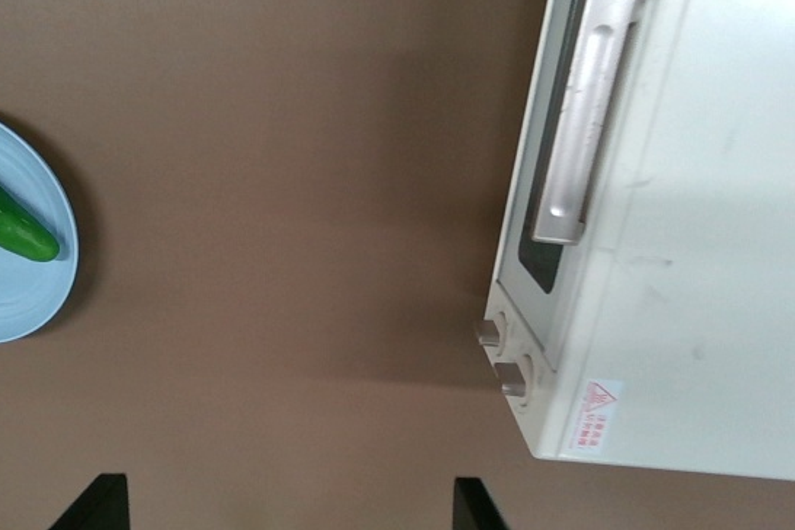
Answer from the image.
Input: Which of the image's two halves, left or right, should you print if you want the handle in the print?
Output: Right
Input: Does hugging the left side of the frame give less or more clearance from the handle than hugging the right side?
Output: More
